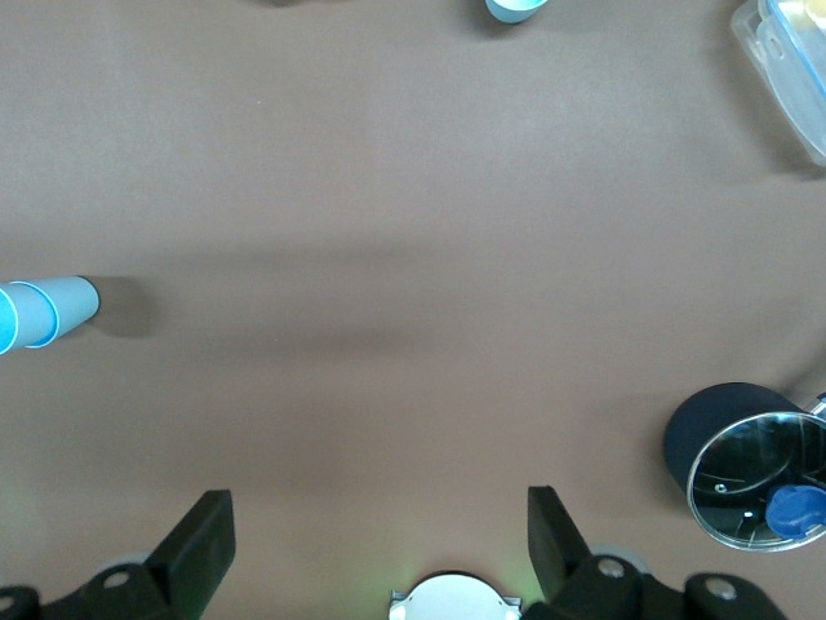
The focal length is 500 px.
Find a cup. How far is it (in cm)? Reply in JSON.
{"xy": [741, 446], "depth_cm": 55.5}
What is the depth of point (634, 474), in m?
0.639
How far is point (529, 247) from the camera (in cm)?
56.9
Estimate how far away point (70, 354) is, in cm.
65.1
